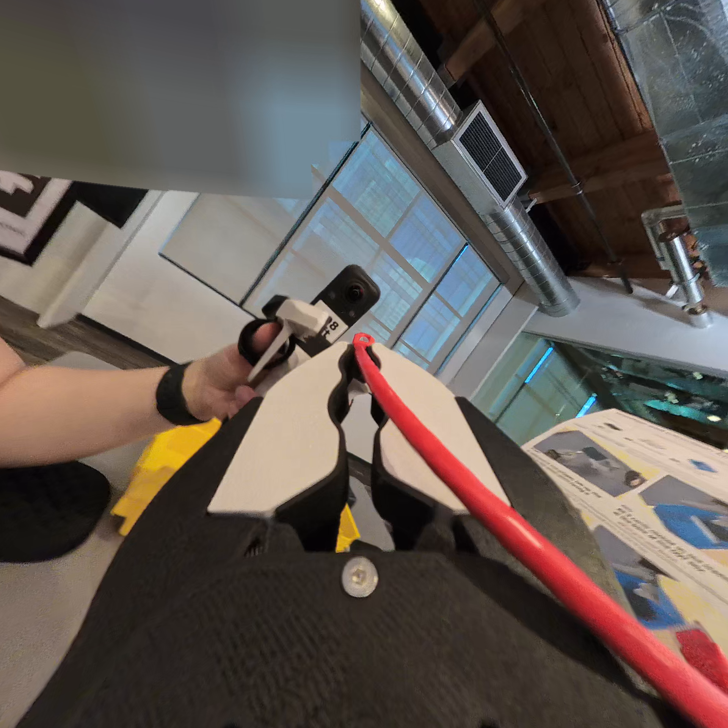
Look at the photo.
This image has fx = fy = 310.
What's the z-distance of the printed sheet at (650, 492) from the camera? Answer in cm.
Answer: 37.2
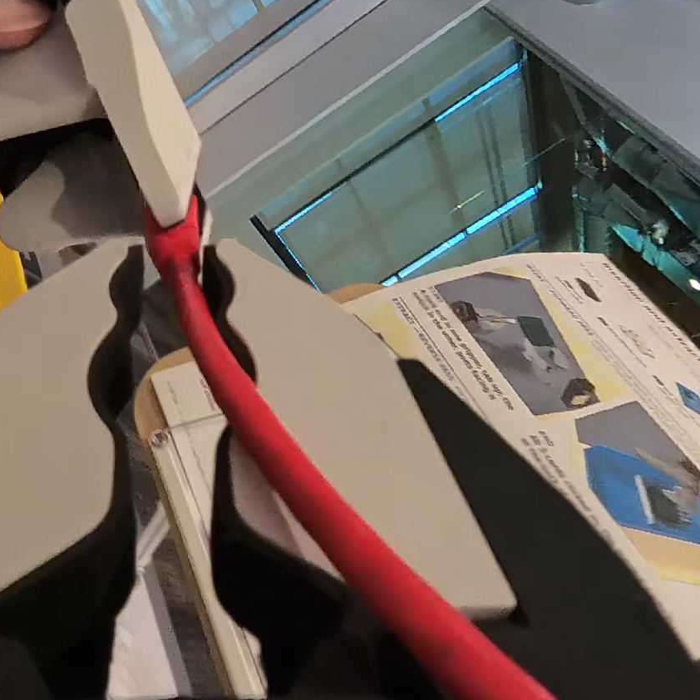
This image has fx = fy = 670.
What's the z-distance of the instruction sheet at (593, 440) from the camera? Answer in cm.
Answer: 50.2
